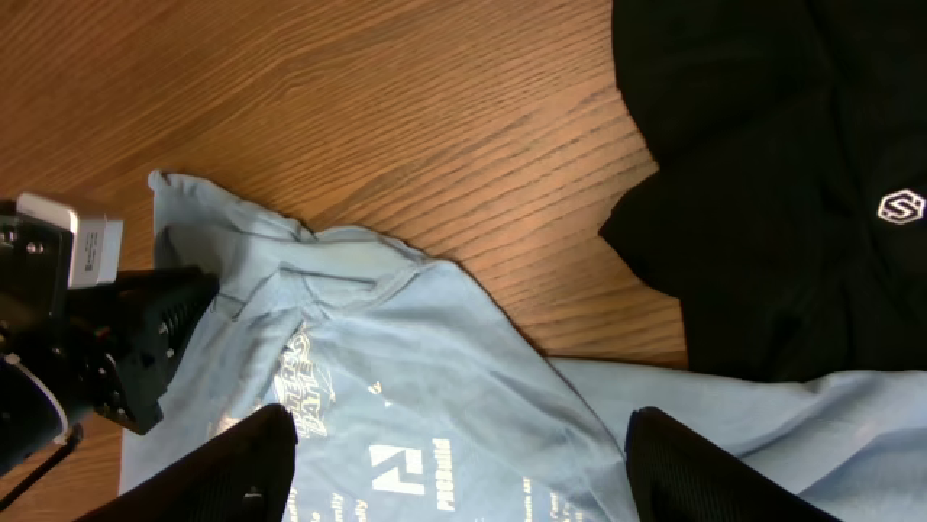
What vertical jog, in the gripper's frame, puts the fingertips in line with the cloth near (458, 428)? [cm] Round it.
down by 18 cm

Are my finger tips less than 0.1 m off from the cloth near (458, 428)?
no

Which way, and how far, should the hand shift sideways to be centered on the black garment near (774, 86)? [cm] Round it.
right by 16 cm

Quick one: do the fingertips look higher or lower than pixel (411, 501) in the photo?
higher

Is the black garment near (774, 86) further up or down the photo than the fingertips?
up

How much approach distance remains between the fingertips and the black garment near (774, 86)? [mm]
180 mm

